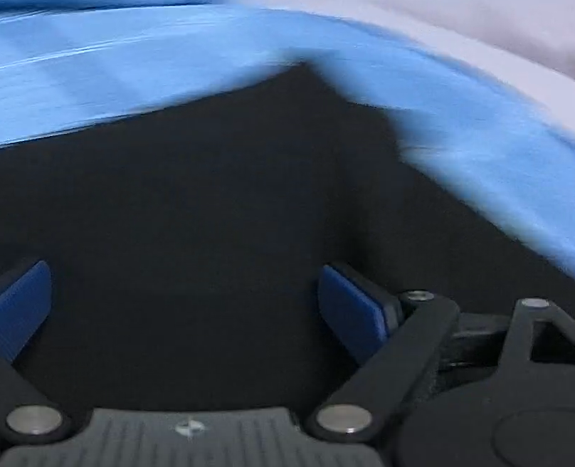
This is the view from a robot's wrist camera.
the pants at (183, 196) or the blue cloth at (28, 97) farther away - The blue cloth.
measured depth of the spot at pixel (191, 66) - 28.3 cm.
the spot at pixel (277, 19) vs the spot at pixel (352, 68) closest - The spot at pixel (352, 68).
real distance the pants at (183, 196) to the blue cloth at (28, 97) - 13.1 cm.
